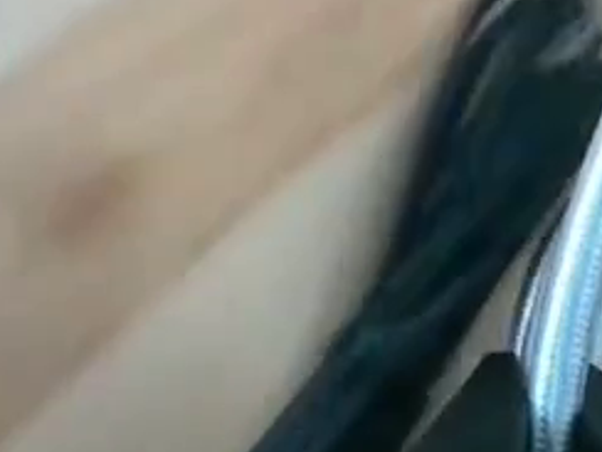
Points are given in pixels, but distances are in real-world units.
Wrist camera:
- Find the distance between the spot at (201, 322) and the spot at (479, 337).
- 4.5 cm.
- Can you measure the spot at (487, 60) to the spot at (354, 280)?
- 4.8 cm.
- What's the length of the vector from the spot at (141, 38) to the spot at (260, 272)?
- 4.2 cm.
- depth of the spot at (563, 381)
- 8.5 cm.
